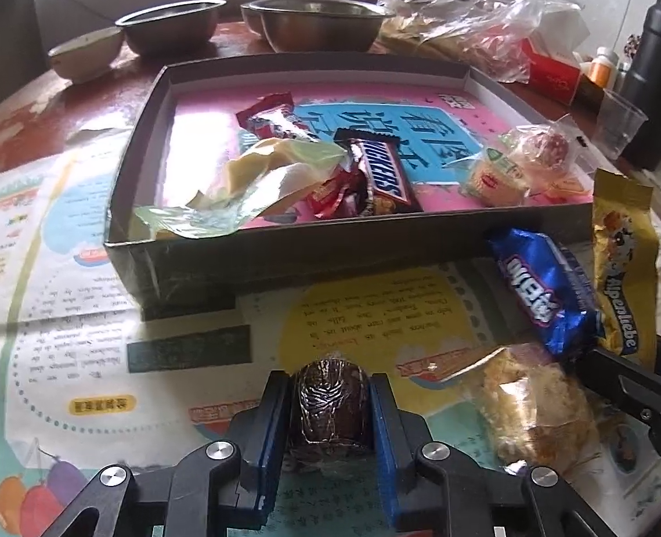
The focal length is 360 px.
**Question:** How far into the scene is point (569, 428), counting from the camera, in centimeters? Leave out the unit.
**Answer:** 10

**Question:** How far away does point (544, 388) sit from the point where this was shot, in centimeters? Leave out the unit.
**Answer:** 10

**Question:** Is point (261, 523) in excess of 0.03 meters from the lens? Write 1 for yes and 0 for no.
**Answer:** 1

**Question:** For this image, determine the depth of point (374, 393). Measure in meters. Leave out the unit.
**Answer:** 0.10

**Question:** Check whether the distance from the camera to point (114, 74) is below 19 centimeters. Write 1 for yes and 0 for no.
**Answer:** 0

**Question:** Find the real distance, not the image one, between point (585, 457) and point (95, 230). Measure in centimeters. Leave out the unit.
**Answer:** 26

